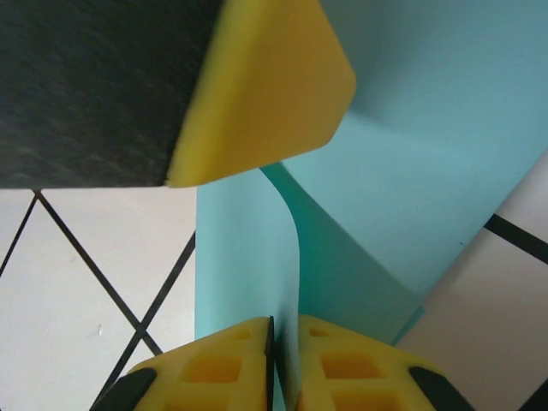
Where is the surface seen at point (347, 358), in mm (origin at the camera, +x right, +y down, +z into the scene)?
(15, 31, 71)

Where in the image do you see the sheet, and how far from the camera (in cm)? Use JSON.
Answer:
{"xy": [244, 257], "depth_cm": 10.6}

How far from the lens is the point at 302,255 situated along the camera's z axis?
0.324 ft

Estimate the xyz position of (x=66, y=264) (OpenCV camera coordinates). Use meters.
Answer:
(-0.097, 0.026, 0.157)

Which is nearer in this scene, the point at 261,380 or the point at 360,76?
the point at 261,380

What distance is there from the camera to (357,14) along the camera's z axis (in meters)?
0.10

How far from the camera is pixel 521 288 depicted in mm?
76

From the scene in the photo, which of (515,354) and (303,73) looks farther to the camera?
(515,354)

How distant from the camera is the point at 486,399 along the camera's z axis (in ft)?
0.25

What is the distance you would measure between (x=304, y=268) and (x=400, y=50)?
6.7cm

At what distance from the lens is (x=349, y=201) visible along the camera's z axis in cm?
9.6

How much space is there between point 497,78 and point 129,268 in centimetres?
13.8

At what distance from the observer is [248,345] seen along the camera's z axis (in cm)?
7.3

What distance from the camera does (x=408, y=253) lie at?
0.289 ft

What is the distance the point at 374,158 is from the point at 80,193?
13.4 cm

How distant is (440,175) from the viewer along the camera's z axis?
8.6cm

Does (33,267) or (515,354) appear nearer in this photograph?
(515,354)
